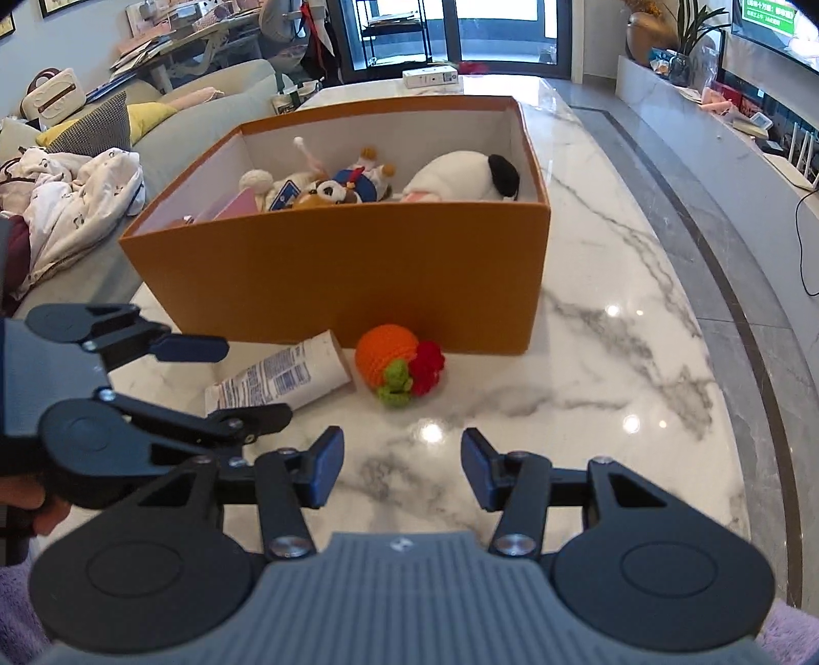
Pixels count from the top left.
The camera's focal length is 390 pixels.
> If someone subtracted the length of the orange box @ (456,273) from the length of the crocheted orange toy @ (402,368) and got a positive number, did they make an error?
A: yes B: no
A
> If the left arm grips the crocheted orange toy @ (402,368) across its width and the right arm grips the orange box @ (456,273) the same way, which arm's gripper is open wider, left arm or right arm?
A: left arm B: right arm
B
